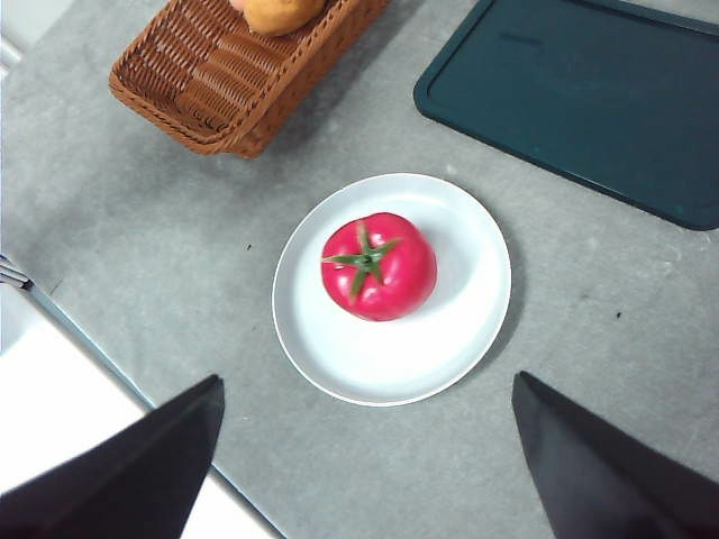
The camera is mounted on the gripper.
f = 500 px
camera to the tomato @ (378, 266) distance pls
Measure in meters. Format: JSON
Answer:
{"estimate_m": 0.346}
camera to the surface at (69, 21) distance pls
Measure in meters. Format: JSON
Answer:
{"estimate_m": 0.670}
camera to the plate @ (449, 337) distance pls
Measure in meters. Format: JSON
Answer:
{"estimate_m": 0.366}
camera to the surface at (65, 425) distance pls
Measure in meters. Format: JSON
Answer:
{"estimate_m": 0.438}
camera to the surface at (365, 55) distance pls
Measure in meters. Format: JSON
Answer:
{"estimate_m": 0.491}
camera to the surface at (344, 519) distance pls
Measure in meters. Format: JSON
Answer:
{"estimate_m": 0.345}
